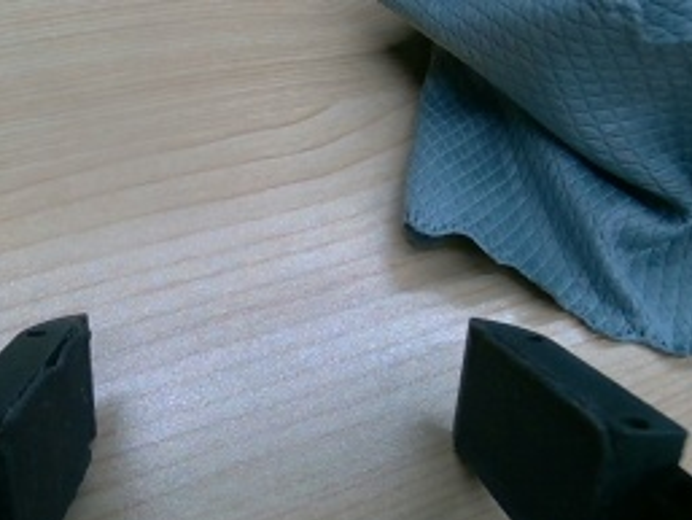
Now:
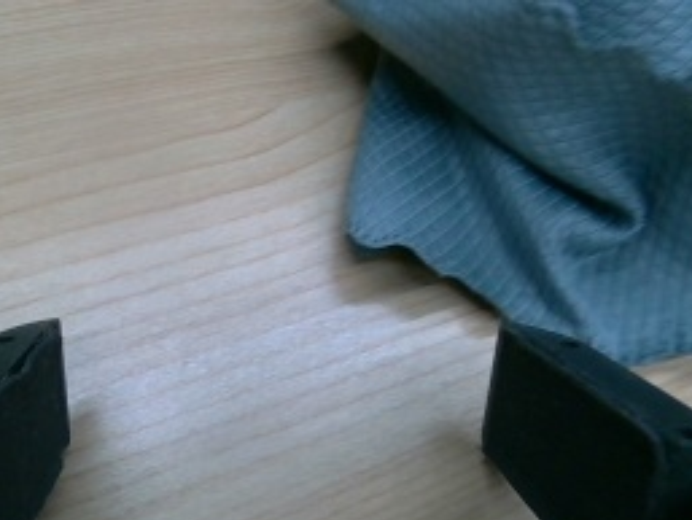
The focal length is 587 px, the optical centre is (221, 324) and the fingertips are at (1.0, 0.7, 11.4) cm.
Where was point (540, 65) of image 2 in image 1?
[601, 60]
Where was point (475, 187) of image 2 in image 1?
[528, 181]
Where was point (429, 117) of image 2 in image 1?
[483, 114]
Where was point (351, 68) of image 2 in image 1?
[402, 69]
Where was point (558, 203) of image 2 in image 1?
[612, 197]
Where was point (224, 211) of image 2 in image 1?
[283, 201]
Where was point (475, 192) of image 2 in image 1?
[528, 186]
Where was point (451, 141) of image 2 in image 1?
[504, 137]
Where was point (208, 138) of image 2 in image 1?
[266, 133]
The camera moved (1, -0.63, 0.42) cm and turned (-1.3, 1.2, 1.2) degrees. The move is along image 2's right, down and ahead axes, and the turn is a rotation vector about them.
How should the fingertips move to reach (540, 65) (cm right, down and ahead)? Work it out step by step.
Match in image 1: (601, 60)
Lens distortion: small
With the camera's turn undone = (601, 60) rotated by (1.3, -1.2, -1.2) degrees = (582, 40)
Shift in x = 582 − 540 = 42 px
Pixels from centre = 582 − 221 = 361 px
Depth = (focal length × move right − pixels from centre × move ahead) ÷ shift = (587 × 1 − 361 × 0.42) ÷ 42 = (587 − 151.62) ÷ 42 = 435.38 ÷ 42 = 10.4 cm
Right of the camera = (x − centre x) × depth ÷ focal length = (540 − 221) × 10.4 ÷ 587 = 5.7 cm
Down from the camera = (y − centre y) × depth ÷ focal length = (65 − 324) × 10.4 ÷ 587 = -4.6 cm
From the fingertips = (right, down, depth) − fingertips = (5.7, -4.6, 10.4) − (1.0, 0.7, 11.4) = (4.7, -5.3, -1.0) cm
Between the fingers? no
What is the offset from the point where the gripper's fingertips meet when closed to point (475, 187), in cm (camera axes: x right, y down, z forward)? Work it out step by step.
Match in image 1: (528, 181)
Lens distortion: small
With the camera's turn undone = (528, 181) rotated by (1.3, -1.2, -1.2) degrees = (511, 162)
Shift in x = 511 − 475 = 36 px
Pixels from centre = 511 − 221 = 290 px
Depth = (focal length × move right − pixels from centre × move ahead) ÷ shift = (587 × 1 − 290 × 0.42) ÷ 36 = (587 − 121.8) ÷ 36 = 465.2 ÷ 36 = 12.9 cm
Right of the camera = (x − centre x) × depth ÷ focal length = (475 − 221) × 12.9 ÷ 587 = 5.6 cm
Down from the camera = (y − centre y) × depth ÷ focal length = (187 − 324) × 12.9 ÷ 587 = -3.0 cm
From the fingertips = (right, down, depth) − fingertips = (5.6, -3.0, 12.9) − (1.0, 0.7, 11.4) = (4.6, -3.7, 1.5) cm
Between the fingers? no
